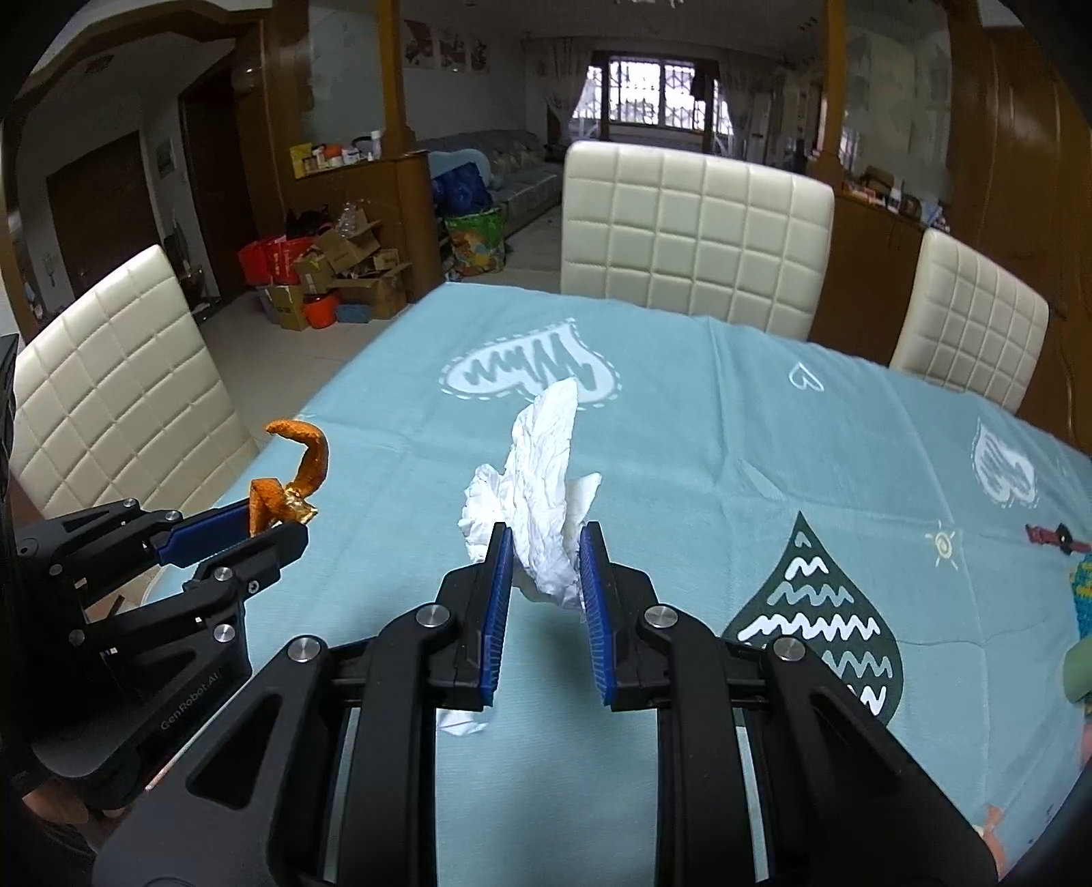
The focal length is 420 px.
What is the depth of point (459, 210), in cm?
233.9
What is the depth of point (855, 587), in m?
0.220
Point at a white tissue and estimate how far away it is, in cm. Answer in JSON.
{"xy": [544, 506], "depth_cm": 13.2}
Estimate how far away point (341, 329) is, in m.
2.083
